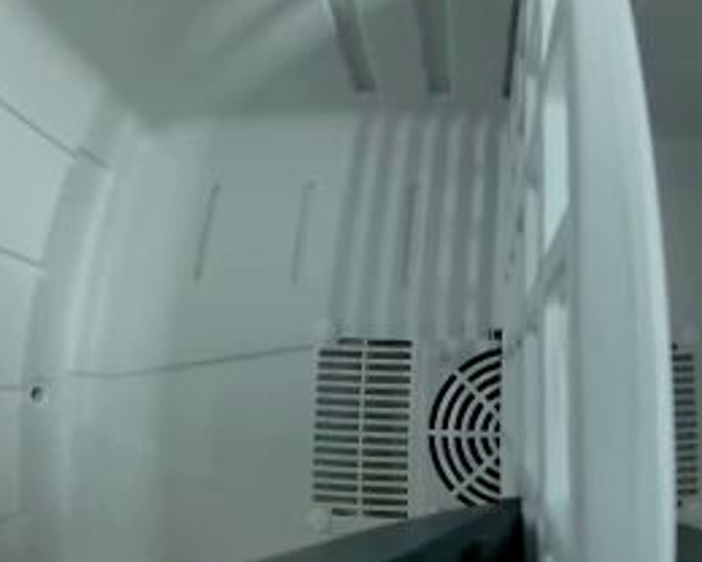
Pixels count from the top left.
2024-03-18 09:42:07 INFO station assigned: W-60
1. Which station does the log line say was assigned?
W-60
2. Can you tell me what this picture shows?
It shows a pale, white plastic-looking interior with slotted and round vents on one wall, an upright white frame on the right, and a dark shape at the bottom edge.
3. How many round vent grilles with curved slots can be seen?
One
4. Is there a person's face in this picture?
No, there isn't.
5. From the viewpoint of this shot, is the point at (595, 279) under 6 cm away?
Yes
